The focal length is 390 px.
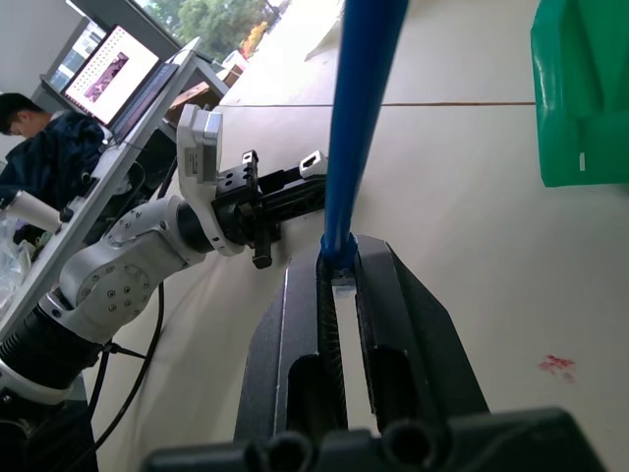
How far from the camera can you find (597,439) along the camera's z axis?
133mm

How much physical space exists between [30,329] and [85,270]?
6.0 cm

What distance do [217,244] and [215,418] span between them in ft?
0.416

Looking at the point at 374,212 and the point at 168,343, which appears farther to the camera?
the point at 168,343

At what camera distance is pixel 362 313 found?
71 mm

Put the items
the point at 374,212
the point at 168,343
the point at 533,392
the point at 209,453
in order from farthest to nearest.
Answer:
the point at 168,343
the point at 374,212
the point at 533,392
the point at 209,453

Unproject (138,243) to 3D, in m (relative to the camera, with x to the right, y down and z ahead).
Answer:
(-0.133, 0.006, 0.300)

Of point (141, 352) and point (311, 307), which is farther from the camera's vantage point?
point (141, 352)

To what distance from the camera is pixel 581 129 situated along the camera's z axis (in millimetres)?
155

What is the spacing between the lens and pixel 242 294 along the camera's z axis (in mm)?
335

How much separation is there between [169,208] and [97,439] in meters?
0.239

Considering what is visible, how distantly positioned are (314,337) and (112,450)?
36.1 centimetres

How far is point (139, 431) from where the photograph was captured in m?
0.324

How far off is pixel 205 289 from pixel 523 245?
0.934 feet

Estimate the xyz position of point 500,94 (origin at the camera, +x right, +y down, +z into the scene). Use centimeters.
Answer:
(12.4, -9.1, 25.0)

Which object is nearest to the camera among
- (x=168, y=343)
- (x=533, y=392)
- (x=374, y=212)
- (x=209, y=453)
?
(x=209, y=453)

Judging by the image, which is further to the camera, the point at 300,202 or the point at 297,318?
the point at 300,202

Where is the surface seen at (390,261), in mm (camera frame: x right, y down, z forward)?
(17, 5, 81)

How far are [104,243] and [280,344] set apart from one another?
292 mm

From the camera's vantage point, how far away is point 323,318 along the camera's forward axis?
7.3cm

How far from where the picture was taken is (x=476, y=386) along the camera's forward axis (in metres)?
0.062

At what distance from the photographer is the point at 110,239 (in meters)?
0.311

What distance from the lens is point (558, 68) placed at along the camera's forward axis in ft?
0.524
